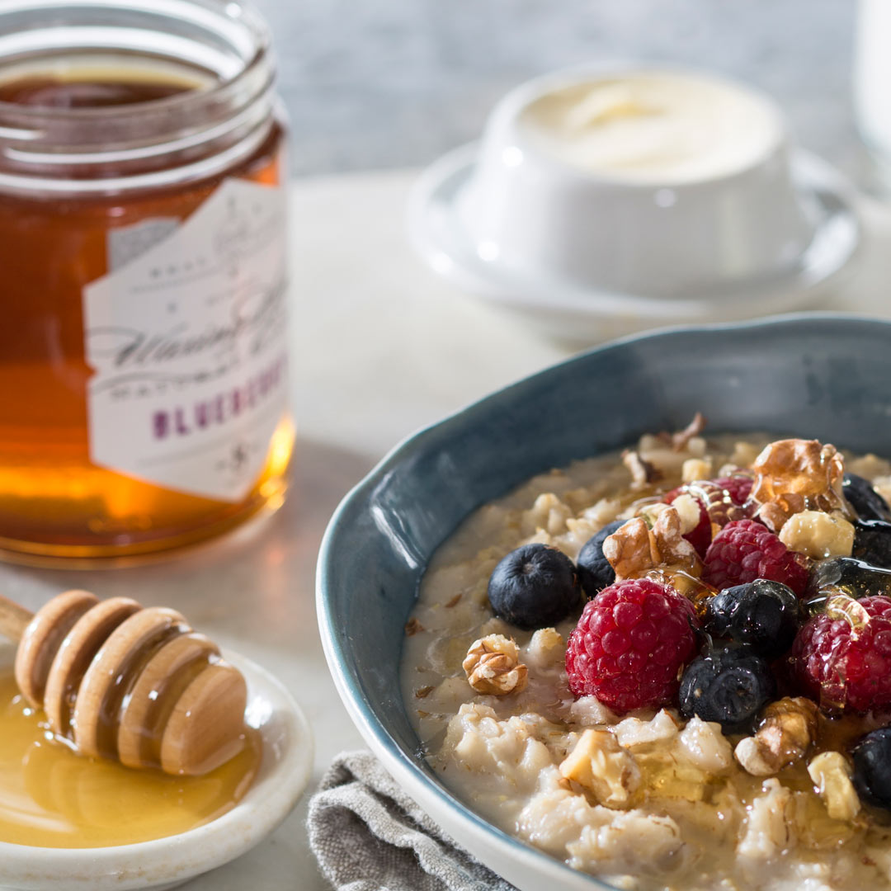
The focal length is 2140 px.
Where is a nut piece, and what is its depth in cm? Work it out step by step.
Pixel: (650, 546)
Endpoints: (603, 549), (691, 544)
Apparent size = sqrt((691 - 603)**2 + (549 - 544)**2) = 88 px
True size ~ 1.5 cm
Distance from the camera = focal length * true size / apparent size = 2140 * 1.5 / 88 = 36.5 cm
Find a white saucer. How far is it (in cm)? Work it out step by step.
Pixel: (617, 308)
Endpoints: (414, 247), (846, 265)
Apparent size = sqrt((846 - 414)**2 + (265 - 247)**2) = 432 px
True size ~ 10.4 cm
Distance from the camera = focal length * true size / apparent size = 2140 * 10.4 / 432 = 51.5 cm
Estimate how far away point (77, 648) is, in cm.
37.8
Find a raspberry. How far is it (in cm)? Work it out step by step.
Pixel: (632, 646)
Endpoints: (578, 696), (676, 592)
Apparent size = sqrt((676 - 578)**2 + (696 - 592)**2) = 143 px
True size ~ 2.3 cm
Distance from the camera = focal length * true size / apparent size = 2140 * 2.3 / 143 = 34.4 cm
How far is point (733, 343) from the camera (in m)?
0.432
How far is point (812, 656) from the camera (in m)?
0.341
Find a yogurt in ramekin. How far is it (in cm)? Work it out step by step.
Pixel: (637, 184)
Endpoints: (474, 173), (800, 197)
Apparent size = sqrt((800 - 474)**2 + (197 - 173)**2) = 327 px
True size ~ 8.0 cm
Distance from the camera = focal length * true size / apparent size = 2140 * 8.0 / 327 = 52.4 cm
